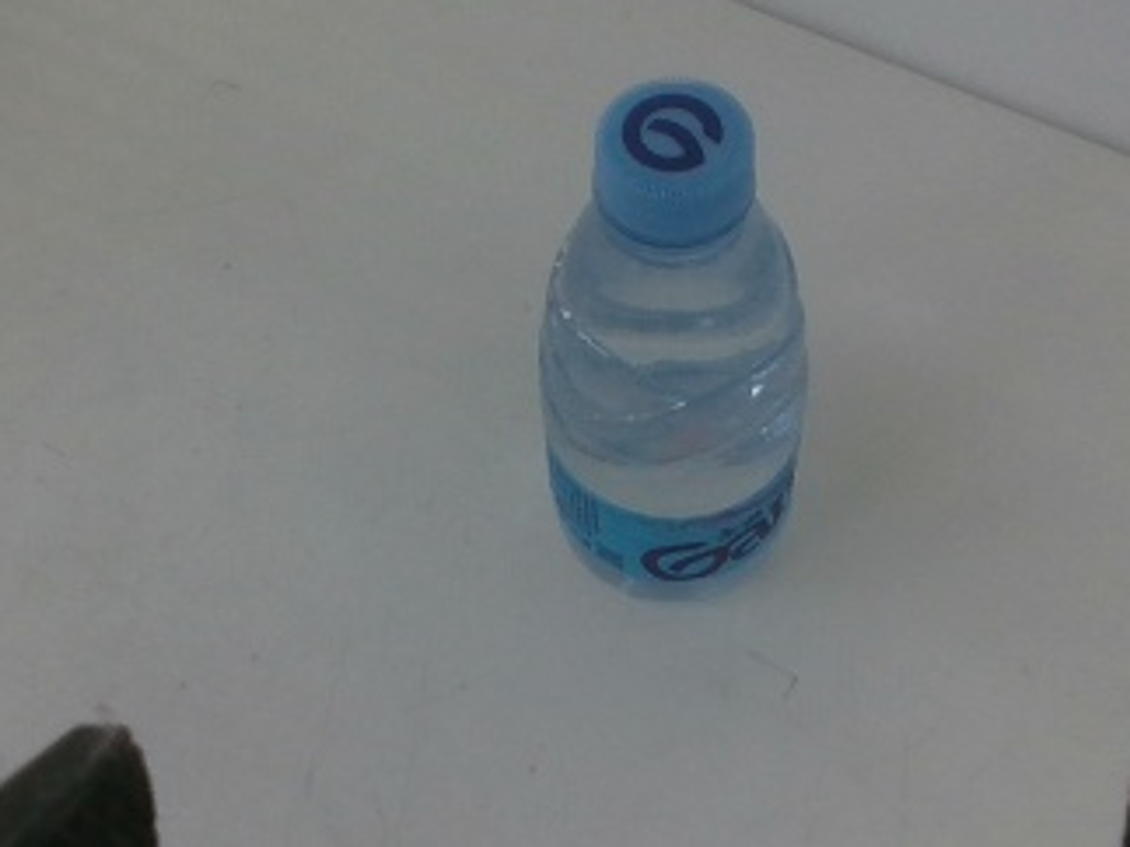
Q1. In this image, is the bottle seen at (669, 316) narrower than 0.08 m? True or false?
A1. true

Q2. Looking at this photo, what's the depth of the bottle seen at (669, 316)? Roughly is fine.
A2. Around 34 cm.

